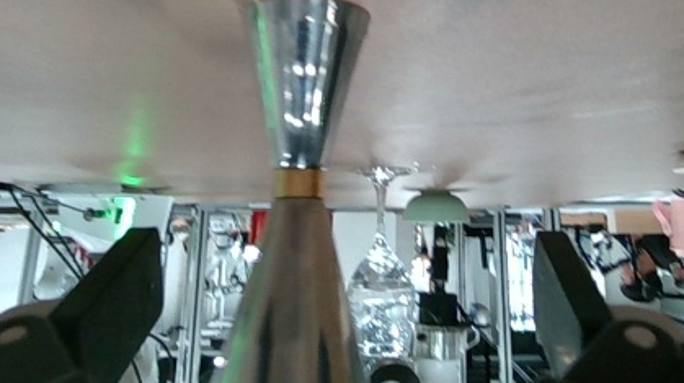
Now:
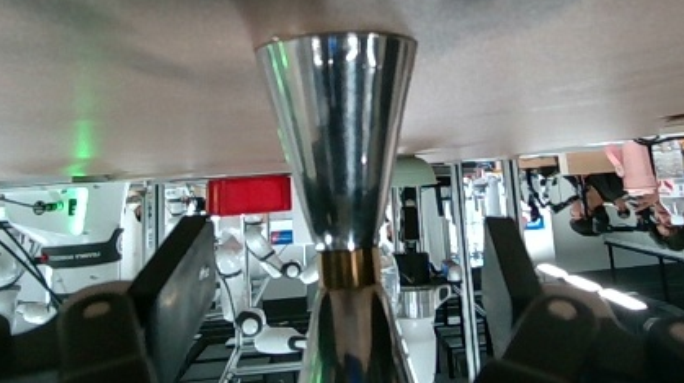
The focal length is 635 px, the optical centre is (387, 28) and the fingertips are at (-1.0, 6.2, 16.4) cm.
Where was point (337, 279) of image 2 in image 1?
[284, 192]
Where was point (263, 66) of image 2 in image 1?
[247, 25]
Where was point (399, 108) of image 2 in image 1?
[350, 66]
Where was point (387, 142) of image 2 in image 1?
[337, 92]
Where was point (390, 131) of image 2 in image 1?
[342, 84]
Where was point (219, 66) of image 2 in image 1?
[218, 28]
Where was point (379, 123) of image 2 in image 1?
[331, 74]
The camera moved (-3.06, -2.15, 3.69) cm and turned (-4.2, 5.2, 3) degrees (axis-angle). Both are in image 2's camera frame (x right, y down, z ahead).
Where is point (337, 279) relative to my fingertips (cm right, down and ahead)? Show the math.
In image 1: (284, 192)
Lens distortion: small
Without the rotation = (284, 192) rotated by (4.2, -5.2, -3) degrees = (234, 152)
Shift in y = 152 - 279 = -127 px
Pixels from centre = 152 - 28 = 124 px
Depth = (focal length × move down - pixels from centre × move ahead) / shift = (635 × (-2.15) - 124 × 3.69) / (-127) = (-1365.25 - 457.56) / (-127) = -1822.81 / (-127) = 14.4 cm
Right of the camera = (x - centre x) × depth / focal length = (337 - 387) × 14.4 / 635 = -1.1 cm
Down from the camera = (y - centre y) × depth / focal length = (279 - 28) × 14.4 / 635 = 5.7 cm
From the fingertips = (right, down, depth) - fingertips = (-1.1, 5.7, 14.4) - (-1.0, 6.2, 16.4) = (-0.1, -0.5, -2.0) cm
Between the fingers? yes
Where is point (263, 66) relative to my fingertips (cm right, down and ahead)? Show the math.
In image 1: (247, 25)
Lens distortion: small
Without the rotation = (247, 25) rotated by (4.2, -5.2, -3) degrees = (183, -13)
Shift in x = 183 - 263 = -80 px
Pixels from centre = 183 - 387 = -204 px
Depth = (focal length × move right - pixels from centre × move ahead) / shift = (635 × (-3.06) - (-204) × 3.69) / (-80) = (-1943.1 - (-752.76)) / (-80) = -1190.34 / (-80) = 14.9 cm
Right of the camera = (x - centre x) × depth / focal length = (263 - 387) × 14.9 / 635 = -2.9 cm
Down from the camera = (y - centre y) × depth / focal length = (66 - 28) × 14.9 / 635 = 0.9 cm
From the fingertips = (right, down, depth) - fingertips = (-2.9, 0.9, 14.9) - (-1.0, 6.2, 16.4) = (-1.9, -5.3, -1.5) cm
Between the fingers? no
